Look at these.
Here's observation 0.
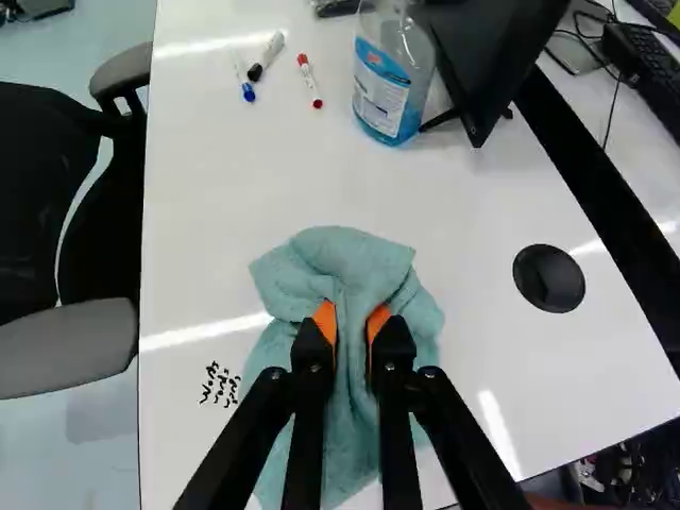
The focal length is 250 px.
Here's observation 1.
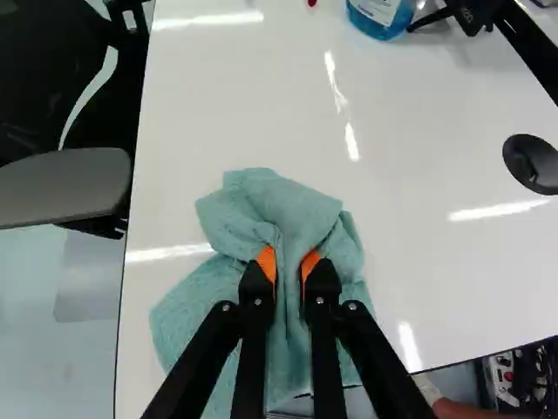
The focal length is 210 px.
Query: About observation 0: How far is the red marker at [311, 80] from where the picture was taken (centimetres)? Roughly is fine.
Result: About 42 cm.
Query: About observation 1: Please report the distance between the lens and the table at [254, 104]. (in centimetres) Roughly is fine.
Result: About 28 cm.
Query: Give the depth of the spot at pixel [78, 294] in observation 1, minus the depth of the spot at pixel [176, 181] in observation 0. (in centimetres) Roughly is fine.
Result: 57 cm.
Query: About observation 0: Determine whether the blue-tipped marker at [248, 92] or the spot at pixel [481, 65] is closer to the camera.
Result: The spot at pixel [481, 65].
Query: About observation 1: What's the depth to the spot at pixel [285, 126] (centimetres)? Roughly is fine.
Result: About 27 cm.
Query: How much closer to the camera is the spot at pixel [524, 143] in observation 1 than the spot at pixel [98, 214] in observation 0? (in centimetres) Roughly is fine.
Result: 34 cm.
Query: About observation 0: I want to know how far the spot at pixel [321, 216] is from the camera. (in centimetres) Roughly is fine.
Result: About 35 cm.
